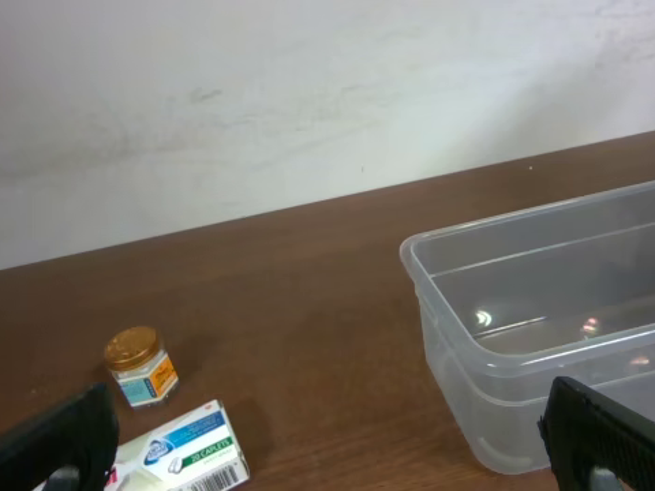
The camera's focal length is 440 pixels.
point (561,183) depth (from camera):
0.561 m
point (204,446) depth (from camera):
0.260 m
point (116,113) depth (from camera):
0.531 m
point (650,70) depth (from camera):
0.627 m
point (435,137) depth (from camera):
0.615 m
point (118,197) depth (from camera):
0.576 m
